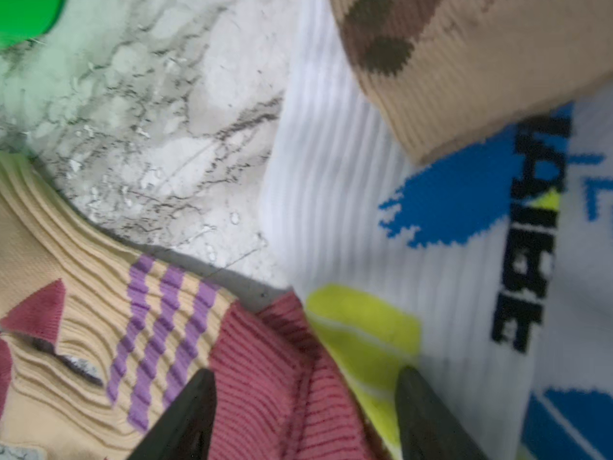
Prompt: When the checked sock near <555, 15> is dragged toward the photo's centre, which side of it leads, right or left?
A) right
B) left
Response: B) left

Prompt: Suppose a robot must pull the checked sock near <555, 15>, not push it, so it ends up further off-centre in the image. Which side of the checked sock near <555, 15> should the gripper hold, right or left?
A) left
B) right
Response: B) right

